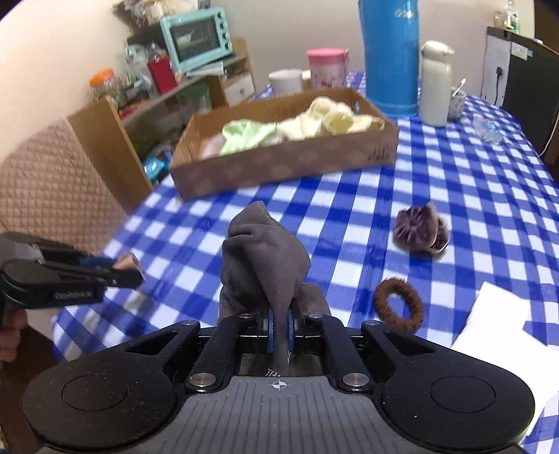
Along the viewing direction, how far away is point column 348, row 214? 31.5 cm
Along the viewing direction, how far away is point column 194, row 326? 8.7 cm
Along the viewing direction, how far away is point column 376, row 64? 42.9 cm
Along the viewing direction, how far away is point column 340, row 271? 26.3 cm
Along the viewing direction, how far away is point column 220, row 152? 42.9 cm
